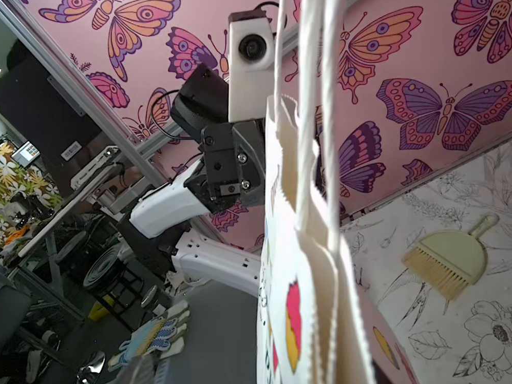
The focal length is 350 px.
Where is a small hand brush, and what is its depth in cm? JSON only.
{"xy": [453, 260], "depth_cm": 57.4}
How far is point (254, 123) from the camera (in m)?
0.284
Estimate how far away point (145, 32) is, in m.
0.696
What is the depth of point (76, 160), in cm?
89.7
